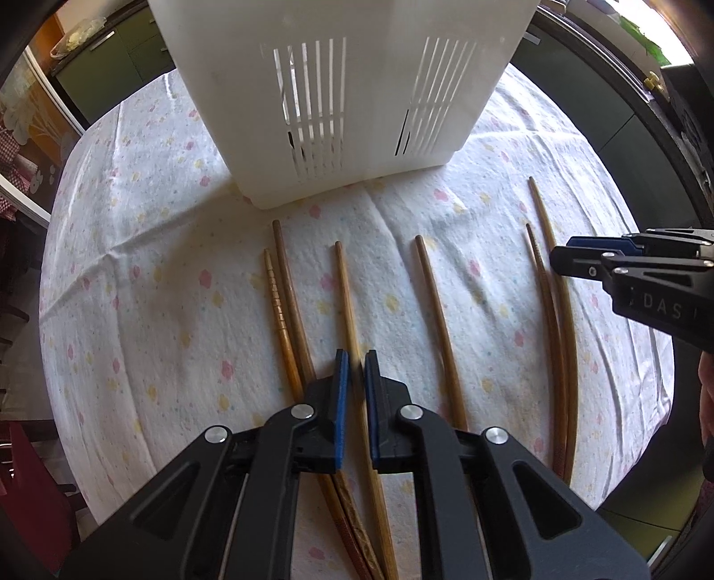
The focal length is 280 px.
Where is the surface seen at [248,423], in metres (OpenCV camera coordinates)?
(-0.052, 0.064, 0.116)

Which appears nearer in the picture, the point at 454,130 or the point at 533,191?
the point at 454,130

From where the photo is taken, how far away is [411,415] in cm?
7.4

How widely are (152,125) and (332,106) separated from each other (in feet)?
0.693

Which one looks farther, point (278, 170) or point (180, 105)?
point (180, 105)

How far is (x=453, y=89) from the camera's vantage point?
0.091 meters

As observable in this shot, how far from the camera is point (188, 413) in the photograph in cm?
11.5

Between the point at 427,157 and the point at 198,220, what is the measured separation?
0.140m

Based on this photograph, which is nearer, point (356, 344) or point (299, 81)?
point (299, 81)

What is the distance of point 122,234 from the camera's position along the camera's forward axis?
0.137m

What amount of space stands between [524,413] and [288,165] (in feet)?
0.590

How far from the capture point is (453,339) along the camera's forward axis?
13.2cm

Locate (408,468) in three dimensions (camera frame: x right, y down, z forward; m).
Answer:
(0.015, 0.049, 0.064)

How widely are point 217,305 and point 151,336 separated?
0.157ft

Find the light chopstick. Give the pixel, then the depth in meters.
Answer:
(346, 304), 0.132 meters

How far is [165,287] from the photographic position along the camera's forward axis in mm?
130

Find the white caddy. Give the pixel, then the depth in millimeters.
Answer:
[338, 89], 80 millimeters

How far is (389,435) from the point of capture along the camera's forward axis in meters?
0.070

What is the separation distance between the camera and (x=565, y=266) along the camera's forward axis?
0.131 meters
